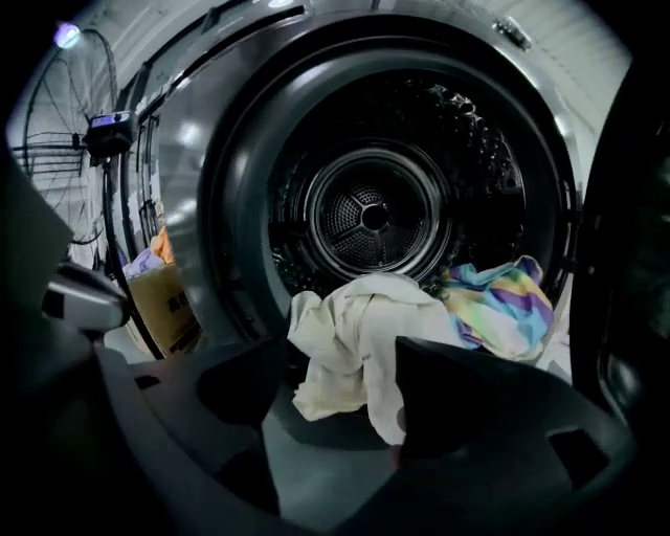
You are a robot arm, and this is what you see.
- Point to the drum. Not visible? Then just say "unknown".
- (x=362, y=214)
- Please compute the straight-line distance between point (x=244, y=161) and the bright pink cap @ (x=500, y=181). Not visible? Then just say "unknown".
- unknown
